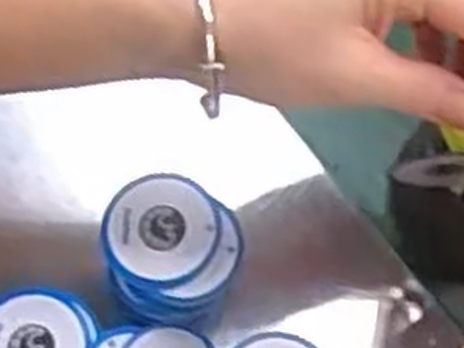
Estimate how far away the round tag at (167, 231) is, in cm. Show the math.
Edges: (100, 230), (220, 230)
Real span ≈ 5.0 cm
Span in pixels = 220 - 100 = 120 px
Focal length ≈ 1140 px
Depth = focal length · real span / span in pixels = 1140 · 5.0 / 120 = 47.5 cm
